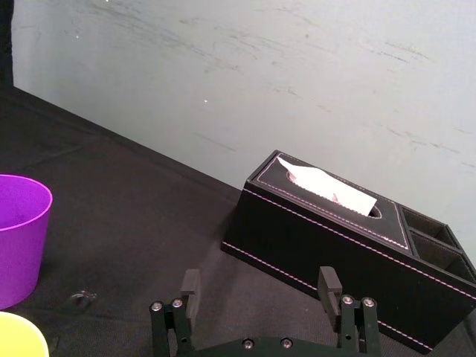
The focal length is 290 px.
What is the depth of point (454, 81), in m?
0.54
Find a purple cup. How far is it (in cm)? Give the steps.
Position in the image: (25, 198)
Edge pixels: (26, 178), (26, 297)
Span in the image = 297 - 178 = 119 px
Actual span ≈ 9.0 cm
Distance from the camera = focal length × actual span / span in the image = 290 × 9.0 / 119 = 21.9 cm
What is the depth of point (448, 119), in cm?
56.7
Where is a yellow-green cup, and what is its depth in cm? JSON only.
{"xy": [22, 340], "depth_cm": 13.1}
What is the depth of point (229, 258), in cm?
33.2
